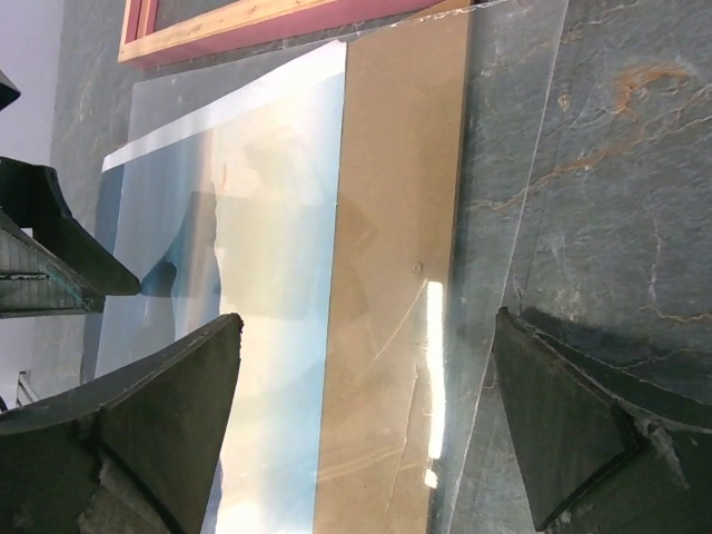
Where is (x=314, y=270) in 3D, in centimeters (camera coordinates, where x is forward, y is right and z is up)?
(22.1, -1.9, -0.2)

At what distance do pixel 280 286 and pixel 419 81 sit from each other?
4.63 inches

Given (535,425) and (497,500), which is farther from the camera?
(497,500)

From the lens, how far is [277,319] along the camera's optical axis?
0.788 feet

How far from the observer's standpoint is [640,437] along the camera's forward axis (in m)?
0.066

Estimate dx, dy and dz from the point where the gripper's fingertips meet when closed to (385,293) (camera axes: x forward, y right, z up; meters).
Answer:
(0.037, 0.008, 0.007)

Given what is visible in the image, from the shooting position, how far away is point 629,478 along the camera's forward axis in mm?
69

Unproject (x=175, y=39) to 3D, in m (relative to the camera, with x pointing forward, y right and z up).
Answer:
(0.333, -0.124, 0.156)

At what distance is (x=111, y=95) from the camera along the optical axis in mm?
516

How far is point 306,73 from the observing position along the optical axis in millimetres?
237

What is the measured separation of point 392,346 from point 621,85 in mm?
113

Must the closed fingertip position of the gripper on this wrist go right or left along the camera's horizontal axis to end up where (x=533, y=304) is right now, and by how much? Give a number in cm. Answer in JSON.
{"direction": "right", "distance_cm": 5.1}

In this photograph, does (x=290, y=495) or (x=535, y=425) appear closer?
(x=535, y=425)

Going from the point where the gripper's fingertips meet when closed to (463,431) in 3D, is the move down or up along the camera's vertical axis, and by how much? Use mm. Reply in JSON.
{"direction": "down", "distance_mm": 37}

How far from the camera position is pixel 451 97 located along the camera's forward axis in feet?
0.538

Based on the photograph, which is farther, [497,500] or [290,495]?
[290,495]

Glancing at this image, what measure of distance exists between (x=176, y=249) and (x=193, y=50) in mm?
139

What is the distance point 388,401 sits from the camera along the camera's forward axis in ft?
0.595

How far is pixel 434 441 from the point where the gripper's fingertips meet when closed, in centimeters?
5.2

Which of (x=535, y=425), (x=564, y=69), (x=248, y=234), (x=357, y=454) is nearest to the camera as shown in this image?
(x=535, y=425)

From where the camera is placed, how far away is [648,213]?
0.122 m

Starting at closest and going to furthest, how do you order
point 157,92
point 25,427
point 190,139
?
point 25,427 → point 190,139 → point 157,92

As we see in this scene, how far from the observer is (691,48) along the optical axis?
0.118m

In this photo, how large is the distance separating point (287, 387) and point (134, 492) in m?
0.150

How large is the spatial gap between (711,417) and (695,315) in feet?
0.183

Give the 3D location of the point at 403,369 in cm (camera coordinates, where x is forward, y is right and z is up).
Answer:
(17.8, 1.8, -3.8)

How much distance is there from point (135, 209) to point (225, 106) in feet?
0.544
